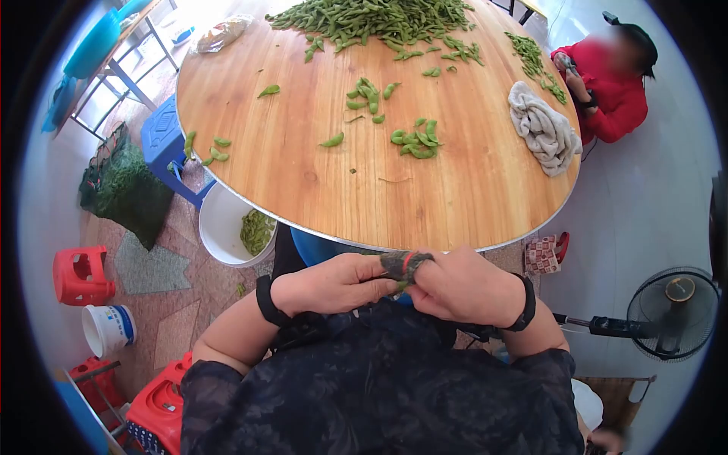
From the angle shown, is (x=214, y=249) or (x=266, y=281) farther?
(x=214, y=249)

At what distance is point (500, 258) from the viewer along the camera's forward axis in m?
1.138

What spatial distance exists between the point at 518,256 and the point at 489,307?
4.003 ft

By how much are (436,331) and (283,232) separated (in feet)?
1.320

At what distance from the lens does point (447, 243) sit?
32.8 cm

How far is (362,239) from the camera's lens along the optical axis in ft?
1.019

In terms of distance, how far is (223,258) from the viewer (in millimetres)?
661

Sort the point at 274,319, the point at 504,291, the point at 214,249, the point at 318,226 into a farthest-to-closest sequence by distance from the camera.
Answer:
1. the point at 214,249
2. the point at 318,226
3. the point at 274,319
4. the point at 504,291

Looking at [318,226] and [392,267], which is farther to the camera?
[318,226]

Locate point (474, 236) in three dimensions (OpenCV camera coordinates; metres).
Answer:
(0.158, 0.010, 0.336)

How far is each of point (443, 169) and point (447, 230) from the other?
94mm

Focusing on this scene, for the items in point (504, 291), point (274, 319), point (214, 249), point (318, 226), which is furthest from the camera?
point (214, 249)

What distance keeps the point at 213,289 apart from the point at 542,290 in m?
1.889

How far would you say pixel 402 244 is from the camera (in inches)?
12.51

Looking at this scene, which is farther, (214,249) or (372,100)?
(214,249)

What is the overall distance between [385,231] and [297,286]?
0.142m

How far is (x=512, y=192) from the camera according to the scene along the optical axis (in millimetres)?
361

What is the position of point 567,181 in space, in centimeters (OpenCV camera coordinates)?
(45.9, -11.4, 39.6)

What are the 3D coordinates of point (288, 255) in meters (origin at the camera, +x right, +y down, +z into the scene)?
(-0.202, 0.061, 0.531)

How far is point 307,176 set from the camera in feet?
1.016

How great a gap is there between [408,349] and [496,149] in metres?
0.364

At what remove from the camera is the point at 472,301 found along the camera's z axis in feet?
0.639

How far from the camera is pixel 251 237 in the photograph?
96.9 cm
